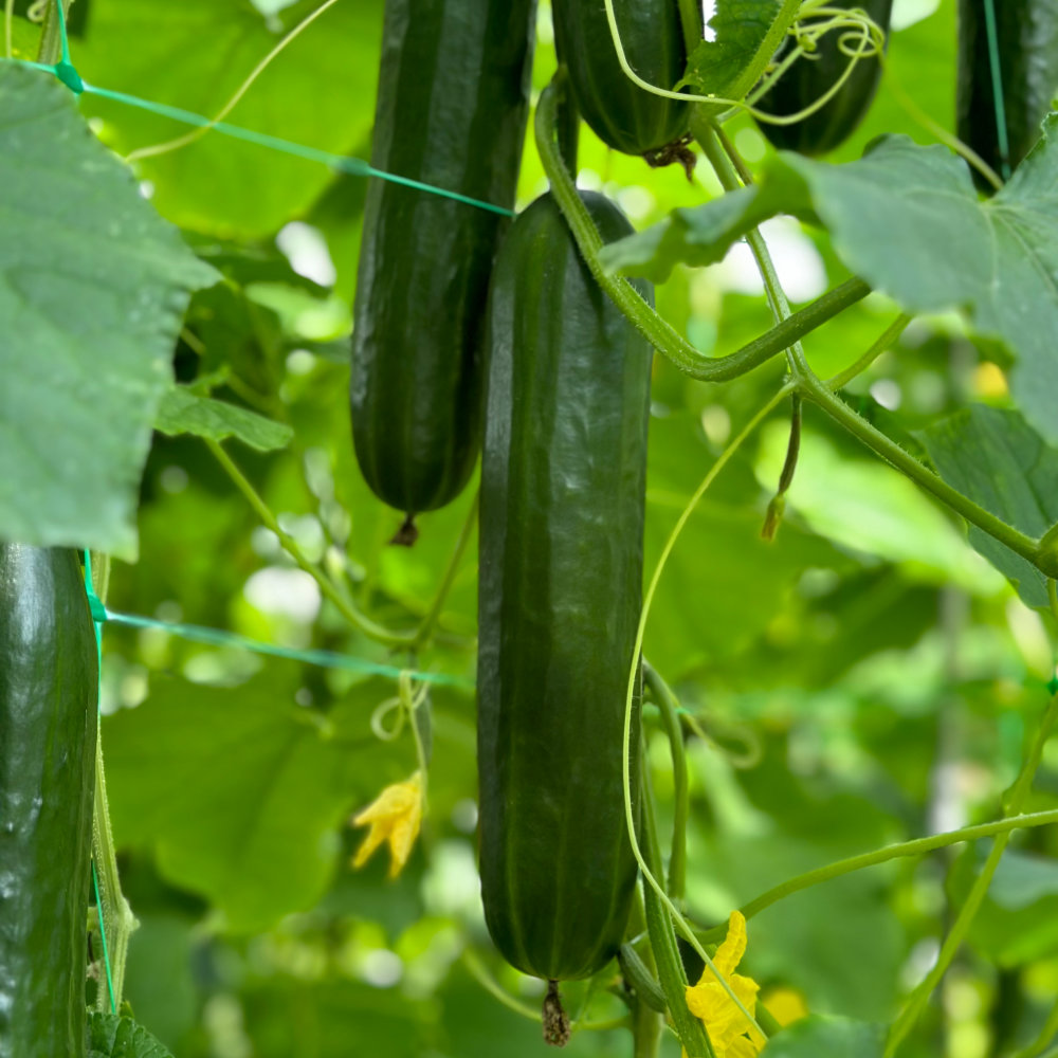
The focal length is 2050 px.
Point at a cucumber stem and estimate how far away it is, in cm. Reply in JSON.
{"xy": [835, 402], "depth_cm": 43.8}
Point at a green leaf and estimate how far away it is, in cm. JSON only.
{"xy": [245, 789], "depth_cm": 71.5}
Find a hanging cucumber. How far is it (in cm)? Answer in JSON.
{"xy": [560, 600], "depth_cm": 45.1}
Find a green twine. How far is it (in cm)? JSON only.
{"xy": [96, 878], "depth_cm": 44.9}
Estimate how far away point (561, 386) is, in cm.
45.6
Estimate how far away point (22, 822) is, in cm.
40.7
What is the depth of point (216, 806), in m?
0.72
